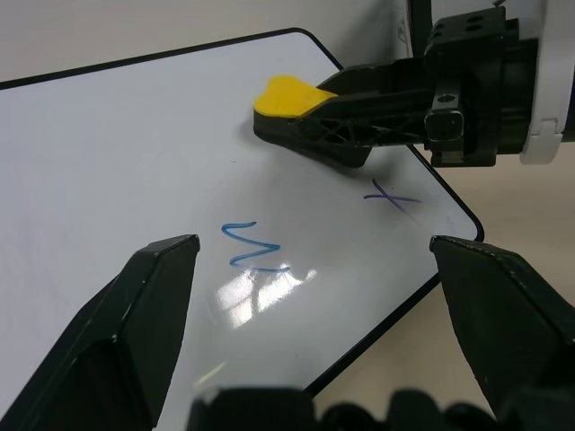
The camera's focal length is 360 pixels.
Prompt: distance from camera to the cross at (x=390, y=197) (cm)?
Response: 21.4cm from the camera.

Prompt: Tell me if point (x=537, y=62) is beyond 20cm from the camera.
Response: no

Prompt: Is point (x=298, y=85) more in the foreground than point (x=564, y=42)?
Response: no

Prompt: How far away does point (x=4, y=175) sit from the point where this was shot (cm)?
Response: About 15.4cm.

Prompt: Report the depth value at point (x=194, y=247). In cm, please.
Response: Roughly 10.2cm.

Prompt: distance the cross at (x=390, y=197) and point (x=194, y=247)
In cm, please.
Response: Roughly 14.5cm in a straight line.

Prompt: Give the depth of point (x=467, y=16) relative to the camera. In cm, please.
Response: That's 14.7cm.

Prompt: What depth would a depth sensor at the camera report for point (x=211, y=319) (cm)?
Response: Roughly 15.5cm from the viewpoint.

